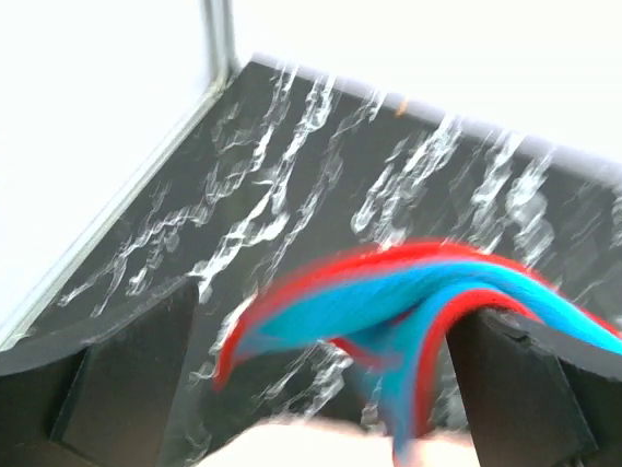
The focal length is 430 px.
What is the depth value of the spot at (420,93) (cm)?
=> About 52.2 cm.
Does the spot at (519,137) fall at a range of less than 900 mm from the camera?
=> Yes.
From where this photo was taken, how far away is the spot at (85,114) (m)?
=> About 0.381 m.
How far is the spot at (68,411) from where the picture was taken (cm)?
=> About 7.6 cm.
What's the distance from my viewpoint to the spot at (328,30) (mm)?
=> About 504 mm.
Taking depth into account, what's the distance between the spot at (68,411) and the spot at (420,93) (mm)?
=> About 522 mm.
